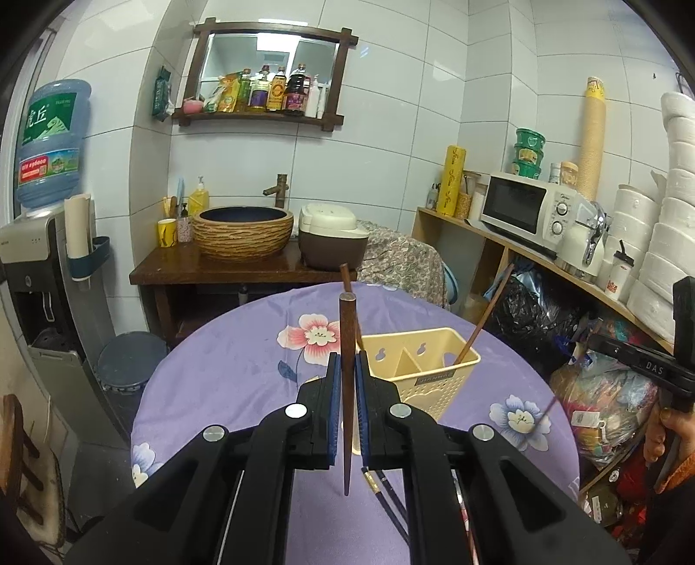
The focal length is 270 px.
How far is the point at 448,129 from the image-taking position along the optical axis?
122.6cm

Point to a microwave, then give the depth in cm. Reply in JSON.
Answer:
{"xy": [526, 212], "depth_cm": 83.5}

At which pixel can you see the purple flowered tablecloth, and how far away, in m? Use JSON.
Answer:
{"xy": [243, 360], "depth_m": 0.432}

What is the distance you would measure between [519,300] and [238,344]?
33.03 inches

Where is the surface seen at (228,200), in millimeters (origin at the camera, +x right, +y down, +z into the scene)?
(-546, -416, 1076)

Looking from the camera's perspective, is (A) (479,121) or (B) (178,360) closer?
(B) (178,360)

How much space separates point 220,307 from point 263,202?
51.1cm

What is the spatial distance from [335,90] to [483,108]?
782 millimetres

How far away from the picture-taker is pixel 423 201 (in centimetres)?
138.9

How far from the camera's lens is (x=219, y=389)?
0.363 meters

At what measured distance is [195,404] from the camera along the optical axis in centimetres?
32.2

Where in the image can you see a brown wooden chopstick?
(346, 417)

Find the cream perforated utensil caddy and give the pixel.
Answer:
[427,370]

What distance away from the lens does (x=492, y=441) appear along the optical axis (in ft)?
0.183

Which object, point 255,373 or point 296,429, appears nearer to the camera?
point 296,429

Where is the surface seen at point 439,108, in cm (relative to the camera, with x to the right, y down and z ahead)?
(50.4, -100.9, 115.3)

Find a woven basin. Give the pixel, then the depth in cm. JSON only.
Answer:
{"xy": [243, 230], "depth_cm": 75.9}

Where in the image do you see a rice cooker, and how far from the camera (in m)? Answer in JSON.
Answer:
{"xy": [332, 238], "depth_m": 0.797}

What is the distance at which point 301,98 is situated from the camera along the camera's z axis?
0.870 m

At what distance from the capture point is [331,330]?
22.01 inches

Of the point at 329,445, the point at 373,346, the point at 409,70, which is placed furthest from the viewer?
the point at 409,70

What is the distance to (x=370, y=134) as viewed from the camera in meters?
1.139

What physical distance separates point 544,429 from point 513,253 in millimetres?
701
